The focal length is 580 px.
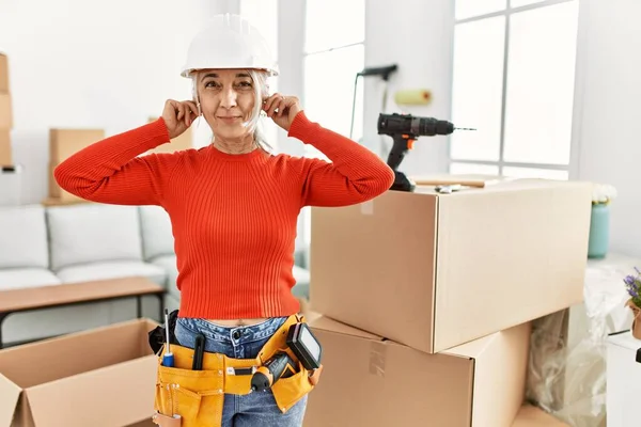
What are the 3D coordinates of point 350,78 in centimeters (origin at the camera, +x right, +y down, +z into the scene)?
(17, -77, 330)

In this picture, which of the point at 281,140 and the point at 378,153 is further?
the point at 281,140

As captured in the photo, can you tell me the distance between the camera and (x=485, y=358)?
4.54 ft

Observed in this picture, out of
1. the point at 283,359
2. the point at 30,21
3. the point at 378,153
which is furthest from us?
the point at 30,21

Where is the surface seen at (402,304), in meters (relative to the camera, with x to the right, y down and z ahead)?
(0.19, 0.22, 1.38)

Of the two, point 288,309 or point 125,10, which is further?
point 125,10

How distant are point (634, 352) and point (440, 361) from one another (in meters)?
0.45

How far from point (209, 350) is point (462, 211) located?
0.63m

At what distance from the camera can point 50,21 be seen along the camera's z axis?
3984mm

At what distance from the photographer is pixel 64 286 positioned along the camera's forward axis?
3.05 meters

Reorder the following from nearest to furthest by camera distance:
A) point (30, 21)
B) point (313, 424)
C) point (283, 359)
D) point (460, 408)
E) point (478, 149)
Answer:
1. point (283, 359)
2. point (460, 408)
3. point (313, 424)
4. point (478, 149)
5. point (30, 21)

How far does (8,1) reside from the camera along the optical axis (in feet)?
12.7

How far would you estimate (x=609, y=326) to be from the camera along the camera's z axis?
5.38 feet

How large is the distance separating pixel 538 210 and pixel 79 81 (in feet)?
11.8

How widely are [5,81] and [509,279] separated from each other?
10.5 ft

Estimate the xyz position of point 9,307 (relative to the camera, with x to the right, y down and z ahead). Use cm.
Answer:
(-142, 43, 265)

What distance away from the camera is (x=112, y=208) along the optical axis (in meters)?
3.83

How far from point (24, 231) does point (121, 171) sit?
277cm

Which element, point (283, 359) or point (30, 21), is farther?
point (30, 21)

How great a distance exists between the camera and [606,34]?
1.91m

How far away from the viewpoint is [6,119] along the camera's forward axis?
3.45 metres

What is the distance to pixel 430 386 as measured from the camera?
4.58 ft

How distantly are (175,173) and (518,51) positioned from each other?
166 cm
